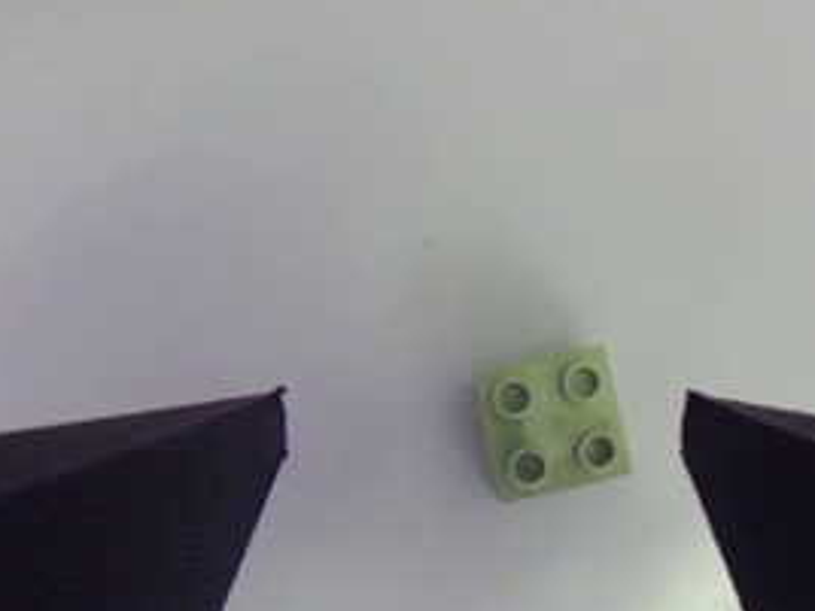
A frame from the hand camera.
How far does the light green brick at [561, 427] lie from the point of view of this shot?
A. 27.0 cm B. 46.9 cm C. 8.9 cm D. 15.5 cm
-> D. 15.5 cm
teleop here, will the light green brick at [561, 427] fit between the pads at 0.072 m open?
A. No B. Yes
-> B. Yes
